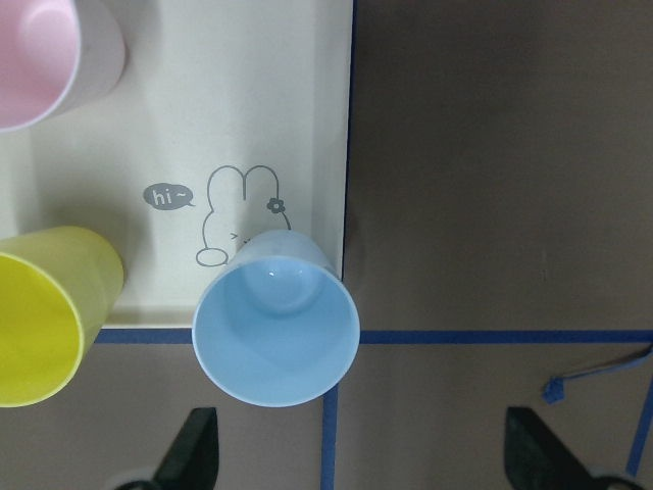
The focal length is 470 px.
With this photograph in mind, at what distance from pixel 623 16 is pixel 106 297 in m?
0.325

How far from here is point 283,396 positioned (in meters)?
0.232

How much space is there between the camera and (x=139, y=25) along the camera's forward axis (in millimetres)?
250

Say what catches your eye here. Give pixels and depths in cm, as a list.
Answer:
- yellow cup (46, 317): 26.2 cm
- tray (256, 121): 26.8 cm
- blue cup (277, 322): 28.8 cm

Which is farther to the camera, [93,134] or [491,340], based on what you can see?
[491,340]

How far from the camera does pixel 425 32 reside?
263mm

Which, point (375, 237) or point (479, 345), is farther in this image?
point (479, 345)

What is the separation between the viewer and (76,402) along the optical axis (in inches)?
12.44

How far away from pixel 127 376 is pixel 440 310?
21.2cm

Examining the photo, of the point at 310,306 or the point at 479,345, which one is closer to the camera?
the point at 310,306

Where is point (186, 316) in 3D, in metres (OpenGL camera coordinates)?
(-0.091, -0.045, -0.302)

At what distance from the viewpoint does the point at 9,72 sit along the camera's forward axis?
0.756ft

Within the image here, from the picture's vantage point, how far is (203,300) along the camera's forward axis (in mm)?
210

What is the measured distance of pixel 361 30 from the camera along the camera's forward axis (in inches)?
10.23

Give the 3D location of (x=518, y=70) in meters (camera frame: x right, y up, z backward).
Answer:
(0.109, 0.101, -0.272)

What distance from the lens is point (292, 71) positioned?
10.29 inches

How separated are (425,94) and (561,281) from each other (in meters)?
0.154

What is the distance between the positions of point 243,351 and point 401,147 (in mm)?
148
